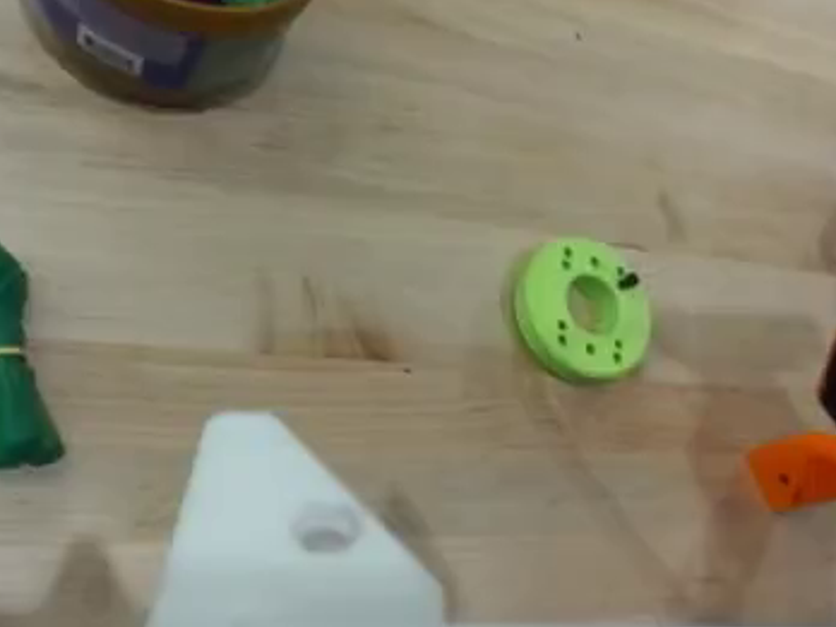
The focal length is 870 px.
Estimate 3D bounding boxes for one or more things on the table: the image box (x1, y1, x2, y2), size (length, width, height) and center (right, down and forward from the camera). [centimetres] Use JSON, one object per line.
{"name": "green plastic ring", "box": [512, 238, 651, 382], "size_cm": [8.7, 8.7, 2.2], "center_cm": [9.4, 0.2, 52.4]}

